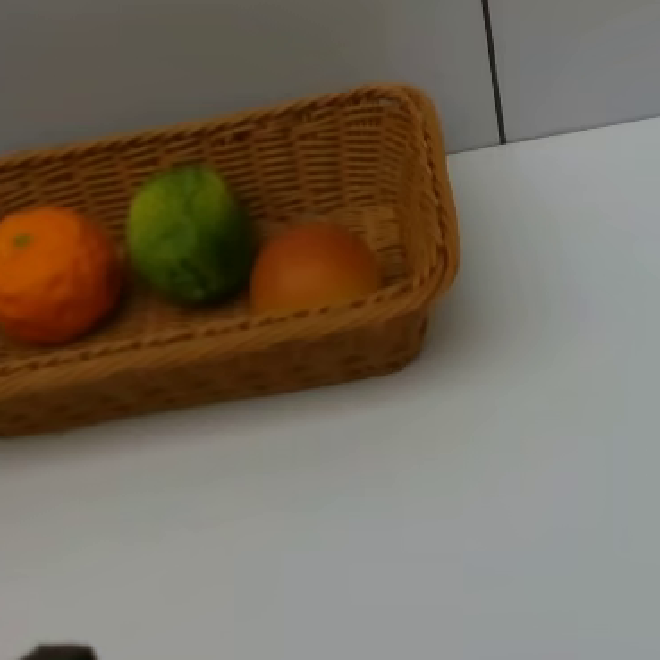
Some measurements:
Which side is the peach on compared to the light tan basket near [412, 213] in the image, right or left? left
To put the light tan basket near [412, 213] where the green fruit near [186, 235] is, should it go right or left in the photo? left
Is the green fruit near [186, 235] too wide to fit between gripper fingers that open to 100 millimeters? no
